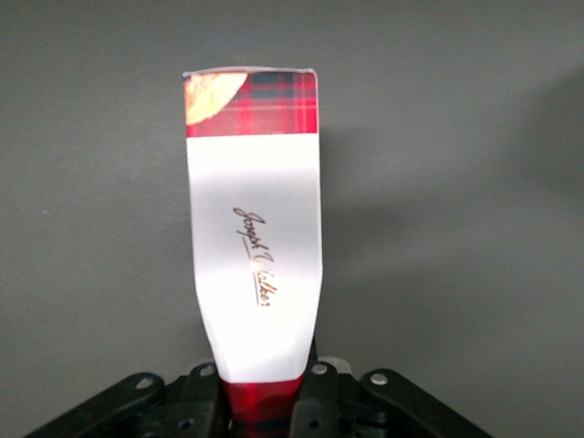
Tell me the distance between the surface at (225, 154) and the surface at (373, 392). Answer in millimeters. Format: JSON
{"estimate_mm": 79}
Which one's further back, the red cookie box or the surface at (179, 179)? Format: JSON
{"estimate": "surface at (179, 179)"}
